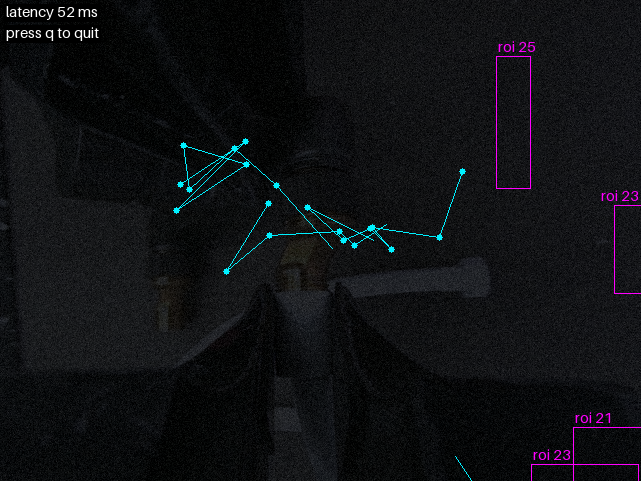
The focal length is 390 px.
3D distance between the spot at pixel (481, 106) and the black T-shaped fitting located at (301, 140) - 17.5 cm
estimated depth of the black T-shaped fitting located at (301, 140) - 13.6 cm
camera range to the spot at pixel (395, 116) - 26.3 cm
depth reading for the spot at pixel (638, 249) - 24.4 cm
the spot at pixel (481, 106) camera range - 25.8 cm
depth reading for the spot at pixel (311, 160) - 13.4 cm
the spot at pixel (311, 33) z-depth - 27.2 cm
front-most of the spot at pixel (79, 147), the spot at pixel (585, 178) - the spot at pixel (79, 147)
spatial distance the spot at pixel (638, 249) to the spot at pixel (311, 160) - 23.3 cm
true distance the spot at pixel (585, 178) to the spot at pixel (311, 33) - 20.6 cm
